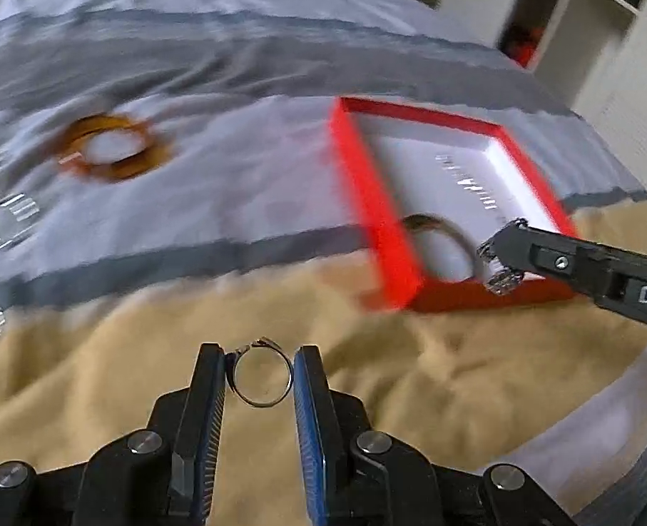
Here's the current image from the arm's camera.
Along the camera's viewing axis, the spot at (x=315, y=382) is 10.4 cm out.
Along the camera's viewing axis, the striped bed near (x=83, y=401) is 17.9 cm out.
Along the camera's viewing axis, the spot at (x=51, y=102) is 30.8 cm out.
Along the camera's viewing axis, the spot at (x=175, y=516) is 6.6 cm out.
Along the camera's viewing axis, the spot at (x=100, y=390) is 18.6 cm out.
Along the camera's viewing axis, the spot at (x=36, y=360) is 18.5 cm out.
